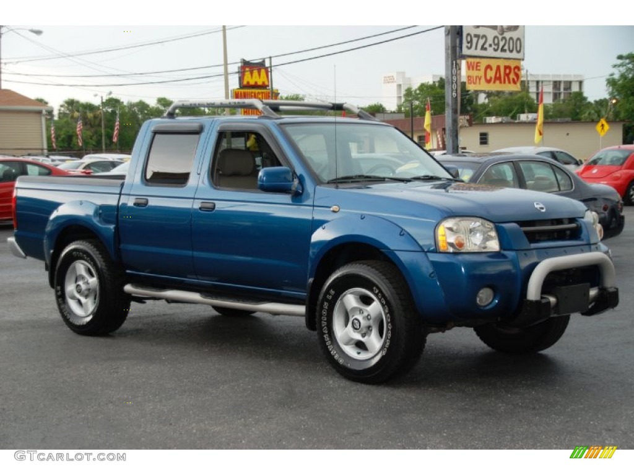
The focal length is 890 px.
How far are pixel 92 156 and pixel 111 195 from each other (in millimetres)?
36327

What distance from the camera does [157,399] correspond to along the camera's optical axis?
5758mm

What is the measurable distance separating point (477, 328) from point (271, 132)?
2.23m

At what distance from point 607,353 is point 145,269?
151 inches

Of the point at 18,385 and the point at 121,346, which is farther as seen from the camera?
the point at 121,346

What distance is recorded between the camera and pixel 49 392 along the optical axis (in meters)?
6.01

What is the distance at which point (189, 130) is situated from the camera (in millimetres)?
7461

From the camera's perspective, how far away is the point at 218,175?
7.17 metres

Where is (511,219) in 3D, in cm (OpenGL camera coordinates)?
(127, 12, -587)

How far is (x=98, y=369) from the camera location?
6664 millimetres

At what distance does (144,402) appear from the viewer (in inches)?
224

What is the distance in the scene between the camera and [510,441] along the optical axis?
4793 mm

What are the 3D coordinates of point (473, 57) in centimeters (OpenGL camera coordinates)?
(387, 446, -2212)

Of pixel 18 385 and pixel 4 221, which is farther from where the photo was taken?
pixel 4 221

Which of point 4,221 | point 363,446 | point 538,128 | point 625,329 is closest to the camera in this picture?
point 363,446

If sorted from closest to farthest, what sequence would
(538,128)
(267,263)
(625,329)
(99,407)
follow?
1. (99,407)
2. (267,263)
3. (625,329)
4. (538,128)

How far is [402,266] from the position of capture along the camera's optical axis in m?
5.84

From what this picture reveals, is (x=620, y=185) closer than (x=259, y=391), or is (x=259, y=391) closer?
(x=259, y=391)

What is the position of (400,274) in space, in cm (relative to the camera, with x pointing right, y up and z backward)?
(56, -25, -597)

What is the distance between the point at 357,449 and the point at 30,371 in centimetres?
305

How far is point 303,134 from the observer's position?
6.95m

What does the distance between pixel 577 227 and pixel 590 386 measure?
1105mm

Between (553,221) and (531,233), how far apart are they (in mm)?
258
